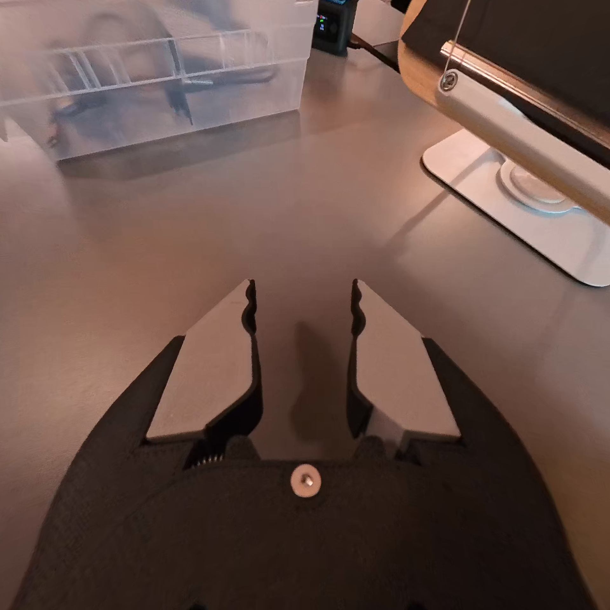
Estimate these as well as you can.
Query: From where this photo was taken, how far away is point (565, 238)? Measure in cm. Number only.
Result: 26.0
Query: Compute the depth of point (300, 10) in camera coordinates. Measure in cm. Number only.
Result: 23.0
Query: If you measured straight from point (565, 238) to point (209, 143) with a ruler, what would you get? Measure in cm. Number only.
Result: 38.2
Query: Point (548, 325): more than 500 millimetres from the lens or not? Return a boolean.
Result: false
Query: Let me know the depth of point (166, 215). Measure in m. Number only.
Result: 0.227
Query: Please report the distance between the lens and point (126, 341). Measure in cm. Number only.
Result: 17.6
